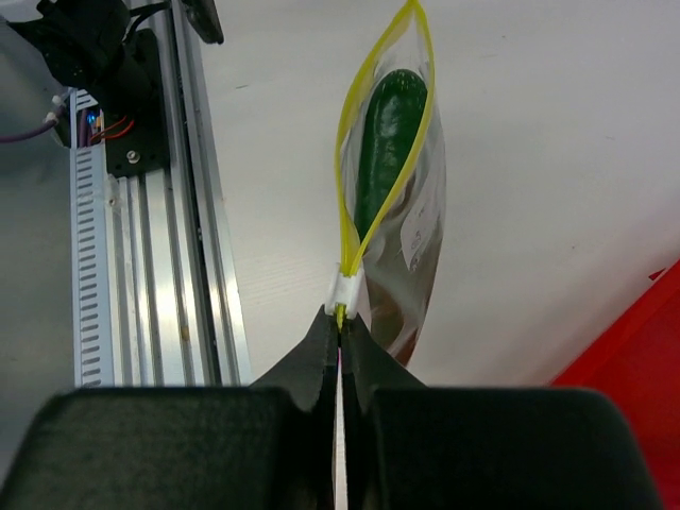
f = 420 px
Determine the physical width of the smooth dark-green food. (Unit: cm) Just the number. -> 1.5
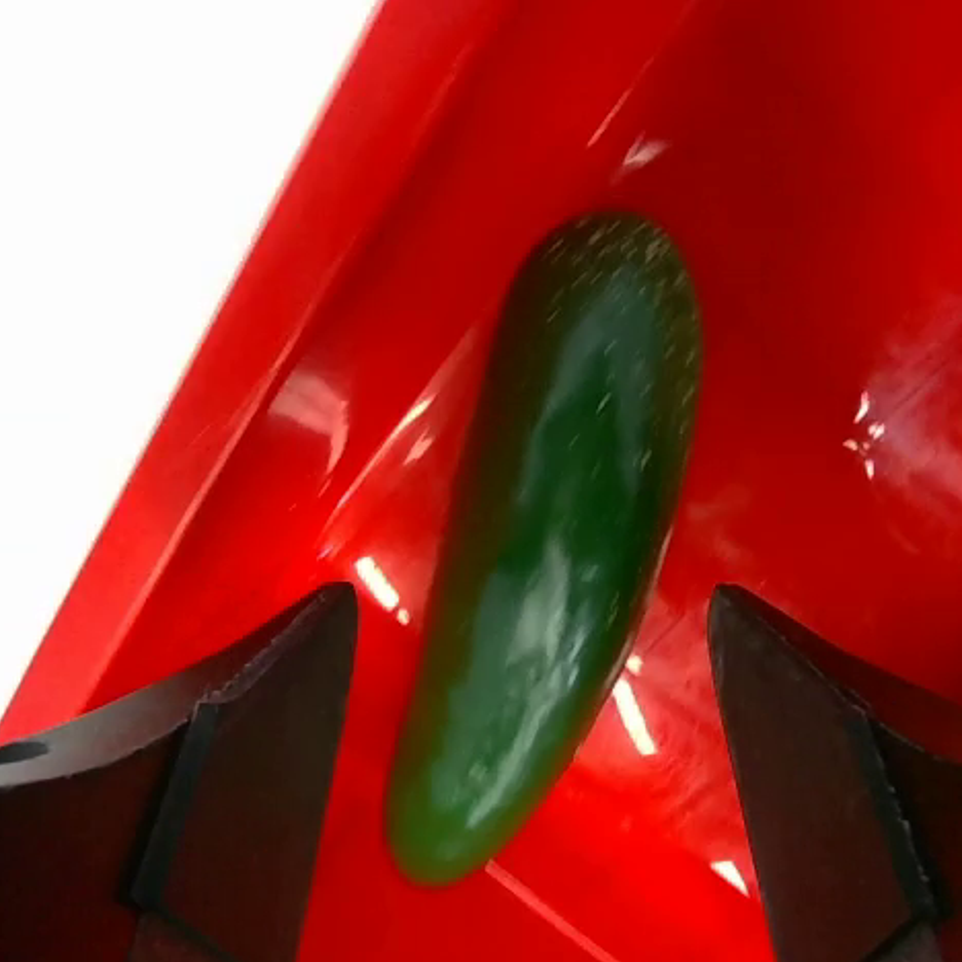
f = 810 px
Determine the physical width of the food. (Unit: cm) Just the number. -> 4.3
